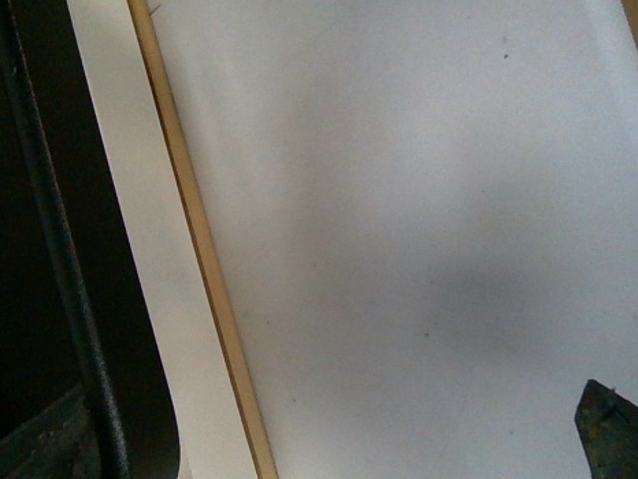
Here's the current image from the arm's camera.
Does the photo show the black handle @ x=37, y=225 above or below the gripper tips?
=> In the photo, the black handle @ x=37, y=225 is above the gripper tips.
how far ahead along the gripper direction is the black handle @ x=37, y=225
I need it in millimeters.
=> Close to 7 mm.
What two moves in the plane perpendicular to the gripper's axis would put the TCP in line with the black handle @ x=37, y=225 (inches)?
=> Move 2.1 in to the left and 1.3 in up.
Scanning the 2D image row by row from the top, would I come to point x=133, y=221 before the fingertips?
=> Yes.
